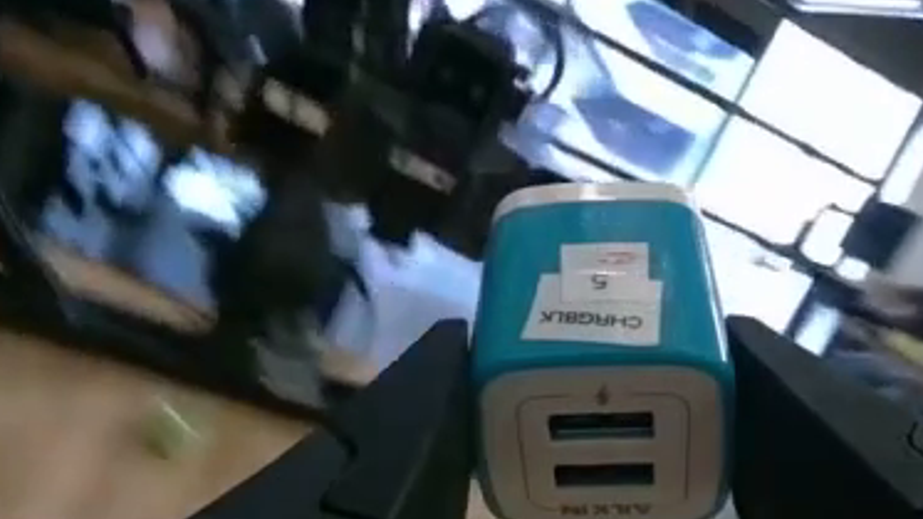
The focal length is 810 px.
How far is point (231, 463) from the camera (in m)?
0.591
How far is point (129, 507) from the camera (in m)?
0.503
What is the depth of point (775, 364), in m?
0.089
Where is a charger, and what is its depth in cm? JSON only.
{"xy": [600, 354], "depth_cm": 8.9}
